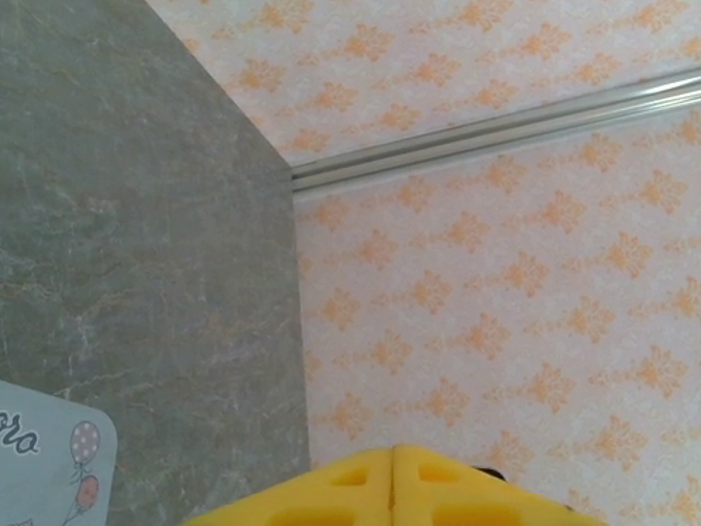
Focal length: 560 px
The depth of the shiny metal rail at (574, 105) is 702 millimeters.
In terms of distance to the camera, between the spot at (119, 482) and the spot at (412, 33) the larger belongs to the spot at (412, 33).
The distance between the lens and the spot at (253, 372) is 543 millimeters.
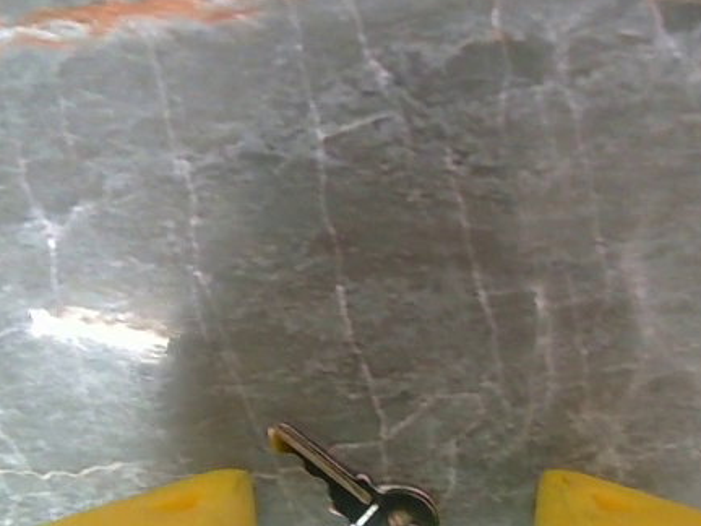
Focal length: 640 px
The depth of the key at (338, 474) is 94 millimeters.
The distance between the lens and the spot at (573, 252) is 82 millimeters.
